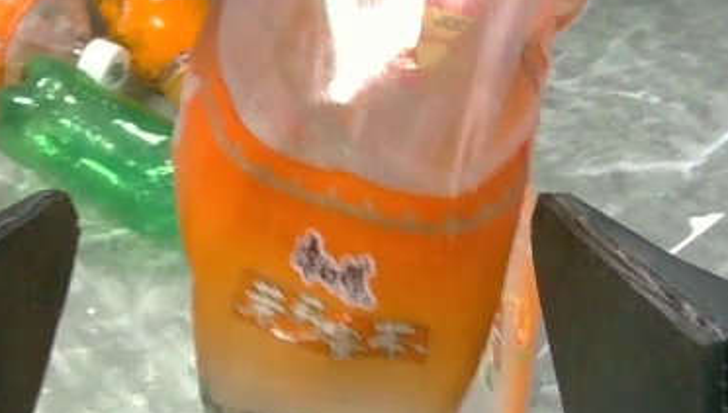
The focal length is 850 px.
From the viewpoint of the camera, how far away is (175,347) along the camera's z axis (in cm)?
43.3

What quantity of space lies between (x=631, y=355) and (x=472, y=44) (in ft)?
0.14

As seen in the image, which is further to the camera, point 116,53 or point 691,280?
point 116,53

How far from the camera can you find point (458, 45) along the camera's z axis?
9.6 cm

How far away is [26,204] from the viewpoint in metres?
0.13

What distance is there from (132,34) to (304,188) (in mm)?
425

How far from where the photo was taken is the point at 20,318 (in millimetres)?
126

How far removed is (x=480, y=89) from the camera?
0.10 m

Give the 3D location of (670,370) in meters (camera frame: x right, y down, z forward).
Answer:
(0.032, 0.017, 0.094)

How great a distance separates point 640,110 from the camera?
0.52m

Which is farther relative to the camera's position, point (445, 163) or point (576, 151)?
point (576, 151)

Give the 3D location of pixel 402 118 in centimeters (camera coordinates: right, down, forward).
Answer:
(0.4, -1.0, 9.6)

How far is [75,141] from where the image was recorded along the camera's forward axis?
0.44 m

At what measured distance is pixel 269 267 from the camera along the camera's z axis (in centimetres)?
10.4

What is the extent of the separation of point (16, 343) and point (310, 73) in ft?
0.21

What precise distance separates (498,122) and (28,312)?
0.08 metres

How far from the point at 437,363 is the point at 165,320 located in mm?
349

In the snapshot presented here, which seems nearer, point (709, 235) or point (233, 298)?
point (233, 298)

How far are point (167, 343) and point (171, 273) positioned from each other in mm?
40

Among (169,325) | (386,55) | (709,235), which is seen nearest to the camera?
(386,55)

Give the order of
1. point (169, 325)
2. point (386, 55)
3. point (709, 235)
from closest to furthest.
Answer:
point (386, 55) → point (169, 325) → point (709, 235)

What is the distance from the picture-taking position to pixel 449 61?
3.77 inches

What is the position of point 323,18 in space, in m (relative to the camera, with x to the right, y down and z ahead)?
(-0.005, -0.022, 0.095)
